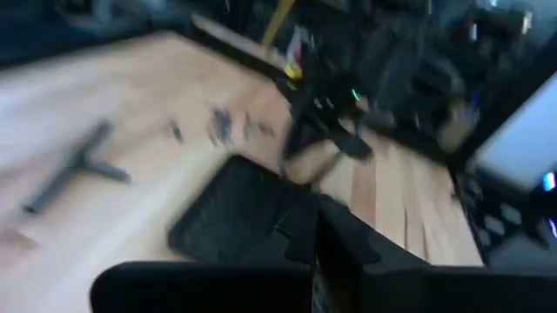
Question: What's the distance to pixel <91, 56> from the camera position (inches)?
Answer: 19.1 inches

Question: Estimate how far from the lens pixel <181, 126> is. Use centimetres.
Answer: 42.5 centimetres

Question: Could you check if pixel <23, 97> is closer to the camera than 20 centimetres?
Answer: no

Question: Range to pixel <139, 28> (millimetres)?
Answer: 646 millimetres

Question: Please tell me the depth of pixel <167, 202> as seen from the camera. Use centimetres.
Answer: 31.3 centimetres

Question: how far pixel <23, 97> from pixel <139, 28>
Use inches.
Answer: 14.4 inches

